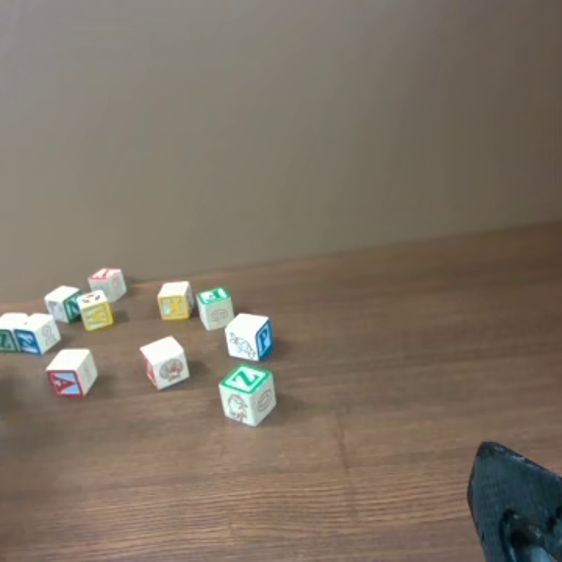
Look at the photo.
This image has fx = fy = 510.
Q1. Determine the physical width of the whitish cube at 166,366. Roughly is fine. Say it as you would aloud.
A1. Three centimetres.

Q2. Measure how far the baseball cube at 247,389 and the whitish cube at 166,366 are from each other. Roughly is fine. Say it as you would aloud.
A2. Nine centimetres.

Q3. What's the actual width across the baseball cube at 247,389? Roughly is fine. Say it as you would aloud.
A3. Four centimetres.

